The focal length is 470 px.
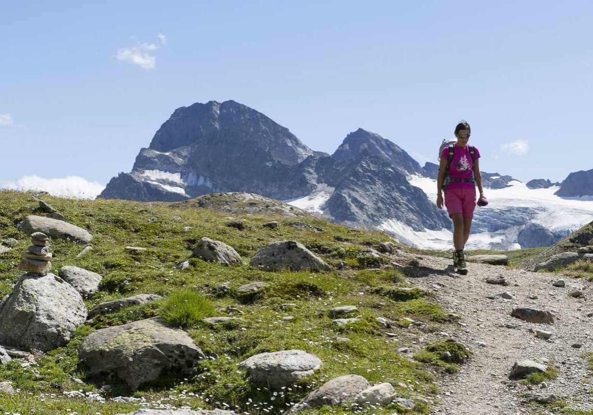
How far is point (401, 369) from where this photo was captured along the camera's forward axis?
843cm

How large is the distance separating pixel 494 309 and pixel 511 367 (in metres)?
4.18

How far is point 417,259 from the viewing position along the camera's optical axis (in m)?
18.5

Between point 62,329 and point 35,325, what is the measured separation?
1.64 feet

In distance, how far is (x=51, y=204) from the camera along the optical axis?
804 inches

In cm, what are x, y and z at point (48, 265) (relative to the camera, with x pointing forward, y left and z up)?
(1008, 537, -126)

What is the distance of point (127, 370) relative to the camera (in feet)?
26.3

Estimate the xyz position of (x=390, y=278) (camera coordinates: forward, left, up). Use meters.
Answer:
(15.10, -3.04, -2.29)

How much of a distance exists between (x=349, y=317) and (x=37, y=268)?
22.6ft

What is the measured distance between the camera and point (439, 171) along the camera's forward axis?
59.4ft

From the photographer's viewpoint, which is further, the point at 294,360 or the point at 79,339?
the point at 79,339

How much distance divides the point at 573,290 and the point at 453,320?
660 cm

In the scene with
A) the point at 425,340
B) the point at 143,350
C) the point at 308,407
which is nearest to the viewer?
the point at 308,407

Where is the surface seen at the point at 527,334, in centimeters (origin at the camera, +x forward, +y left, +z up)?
(1079, -536, -295)

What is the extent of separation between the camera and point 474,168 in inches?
689

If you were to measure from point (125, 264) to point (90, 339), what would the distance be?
532 centimetres

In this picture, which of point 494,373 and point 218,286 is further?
point 218,286

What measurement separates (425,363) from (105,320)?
21.9ft

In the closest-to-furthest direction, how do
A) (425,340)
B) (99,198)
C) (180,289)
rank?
1. (425,340)
2. (180,289)
3. (99,198)

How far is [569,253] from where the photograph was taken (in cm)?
2130

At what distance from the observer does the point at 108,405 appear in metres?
6.91

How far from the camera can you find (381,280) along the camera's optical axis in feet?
48.9

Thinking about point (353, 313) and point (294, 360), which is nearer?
point (294, 360)
